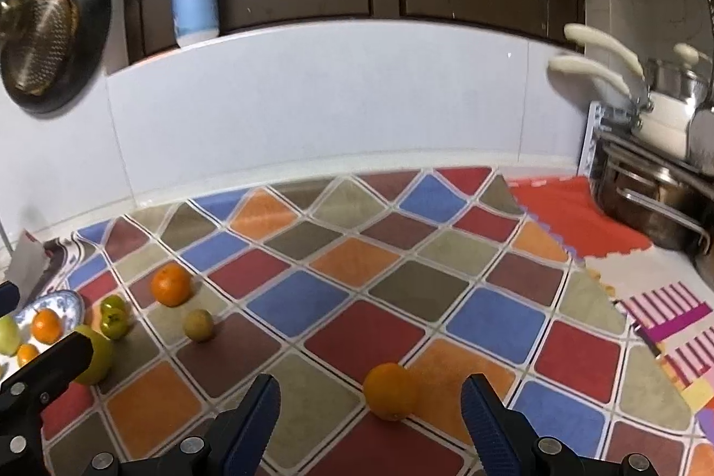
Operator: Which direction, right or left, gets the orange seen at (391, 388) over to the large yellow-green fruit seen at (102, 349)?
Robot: left
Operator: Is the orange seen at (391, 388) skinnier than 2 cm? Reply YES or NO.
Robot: NO.
